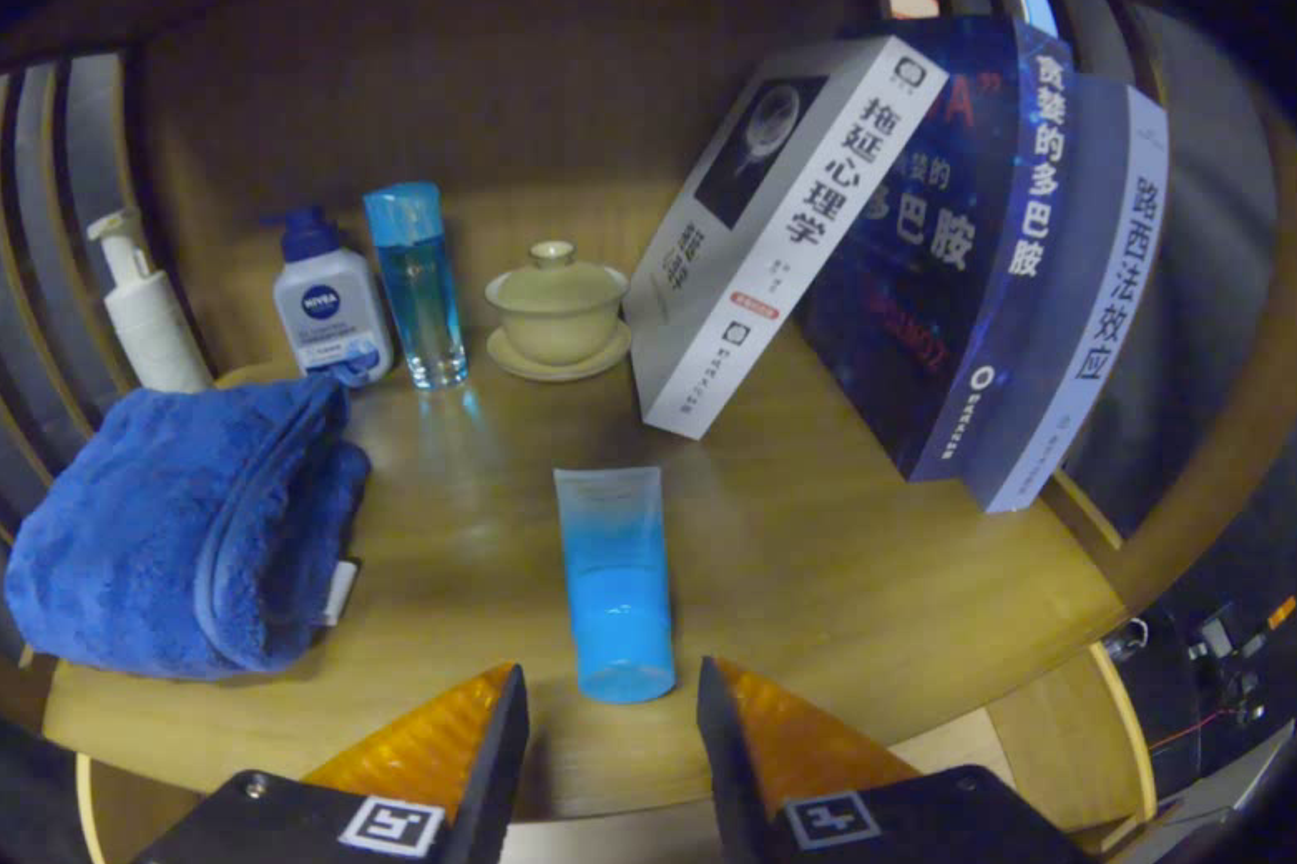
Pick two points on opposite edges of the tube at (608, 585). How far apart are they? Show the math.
Actual size: about 3.2 cm
Edges: (566, 588), (667, 581)
Apparent size = sqrt((667 - 566)^2 + (588 - 581)^2) = 101 px
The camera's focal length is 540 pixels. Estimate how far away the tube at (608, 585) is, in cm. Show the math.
Depth = focal length * actual size / apparent size = 540 * 3.2 / 101 = 17.1 cm
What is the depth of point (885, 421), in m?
0.266
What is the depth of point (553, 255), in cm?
29.0
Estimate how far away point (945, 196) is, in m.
0.175
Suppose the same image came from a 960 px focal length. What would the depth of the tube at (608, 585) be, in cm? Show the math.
Depth = focal length * actual size / apparent size = 960 * 3.2 / 101 = 30.4 cm
